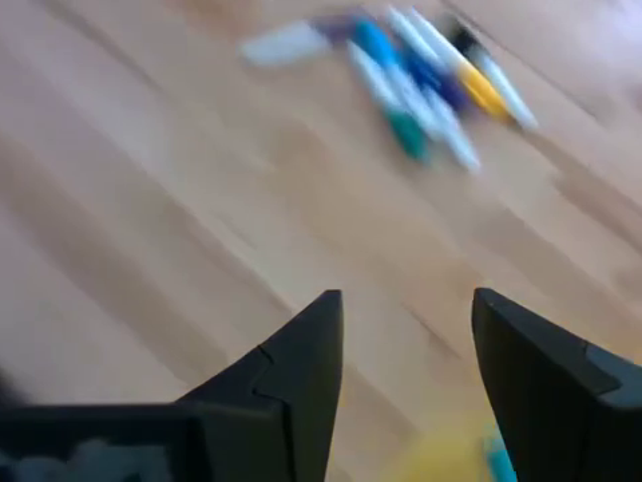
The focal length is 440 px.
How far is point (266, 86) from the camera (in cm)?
28.7
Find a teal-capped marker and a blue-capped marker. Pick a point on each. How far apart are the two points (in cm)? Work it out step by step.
Teal-capped marker: pixel (405, 127), depth ≈ 27.3 cm
Blue-capped marker: pixel (369, 35), depth ≈ 28.5 cm
Offset in the image plane ≈ 6.8 cm
Depth offset = 28.5 - 27.3 = 1.2 cm
Distance = sqrt(offset in the image plane^2 + depth offset^2) = sqrt(6.8^2 + 1.2^2) = 6.9 cm
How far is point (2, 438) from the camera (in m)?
0.035
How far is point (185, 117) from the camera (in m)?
0.282
